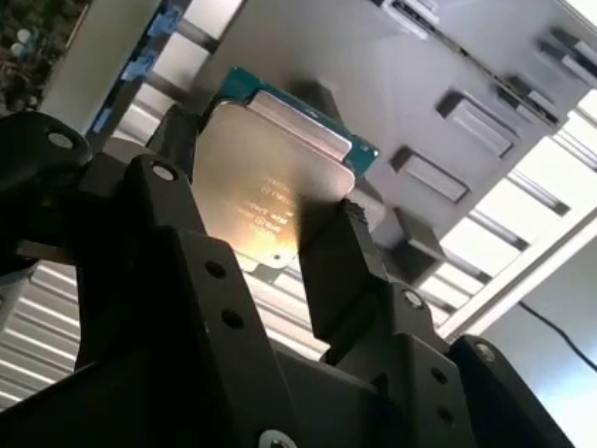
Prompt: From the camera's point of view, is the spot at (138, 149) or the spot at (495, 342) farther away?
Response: The spot at (495, 342).

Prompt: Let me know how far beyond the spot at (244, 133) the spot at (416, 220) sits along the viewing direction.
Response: 28.5 centimetres.

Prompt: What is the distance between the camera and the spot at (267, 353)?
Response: 7.7 centimetres.

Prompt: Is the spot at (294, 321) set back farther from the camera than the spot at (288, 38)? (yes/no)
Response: Yes.

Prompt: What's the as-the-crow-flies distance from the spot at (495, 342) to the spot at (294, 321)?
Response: 18.5 centimetres.

